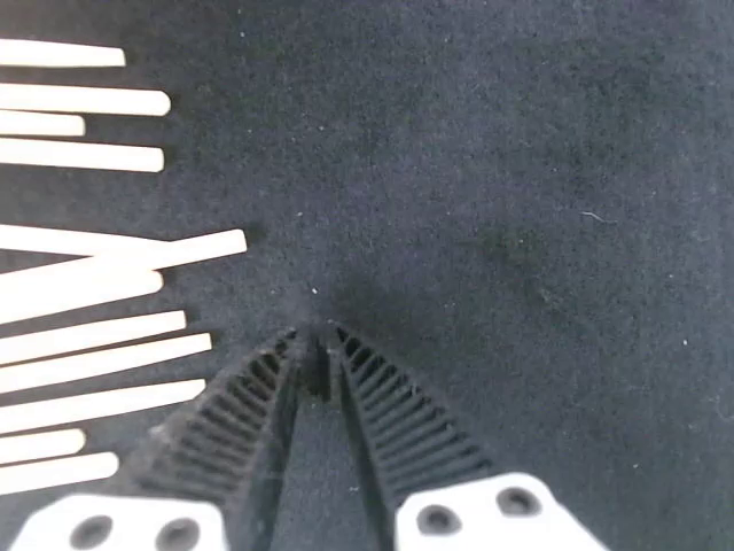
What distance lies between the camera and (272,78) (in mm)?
137

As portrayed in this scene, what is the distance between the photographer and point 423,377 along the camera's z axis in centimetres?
14.3

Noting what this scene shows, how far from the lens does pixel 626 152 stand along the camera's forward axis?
15.1 cm

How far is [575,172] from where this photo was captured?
5.85 inches

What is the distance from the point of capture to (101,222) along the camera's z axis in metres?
0.13

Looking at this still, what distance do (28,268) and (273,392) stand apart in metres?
0.07

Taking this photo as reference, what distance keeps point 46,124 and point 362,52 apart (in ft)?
0.27

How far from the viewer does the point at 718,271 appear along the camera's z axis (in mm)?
155

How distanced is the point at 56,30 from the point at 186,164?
45 mm

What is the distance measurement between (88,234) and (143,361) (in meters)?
0.03

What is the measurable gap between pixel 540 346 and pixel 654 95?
0.08 metres

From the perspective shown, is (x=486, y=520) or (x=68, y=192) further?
(x=68, y=192)

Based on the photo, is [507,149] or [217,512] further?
[507,149]

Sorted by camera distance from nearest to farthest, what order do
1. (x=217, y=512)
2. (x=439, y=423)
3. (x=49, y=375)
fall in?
(x=217, y=512), (x=439, y=423), (x=49, y=375)

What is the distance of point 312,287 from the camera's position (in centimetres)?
13.9

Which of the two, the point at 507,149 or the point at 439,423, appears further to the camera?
the point at 507,149

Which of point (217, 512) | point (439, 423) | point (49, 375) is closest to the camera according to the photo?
point (217, 512)

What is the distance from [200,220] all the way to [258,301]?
0.03 m

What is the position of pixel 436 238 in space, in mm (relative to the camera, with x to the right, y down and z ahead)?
(21, -8, 143)

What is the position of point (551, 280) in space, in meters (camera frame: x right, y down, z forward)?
(0.054, 0.003, 0.148)

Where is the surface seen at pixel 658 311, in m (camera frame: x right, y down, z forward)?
(0.087, 0.013, 0.153)

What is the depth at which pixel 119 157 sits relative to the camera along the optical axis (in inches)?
5.17

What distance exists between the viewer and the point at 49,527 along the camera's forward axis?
0.07m
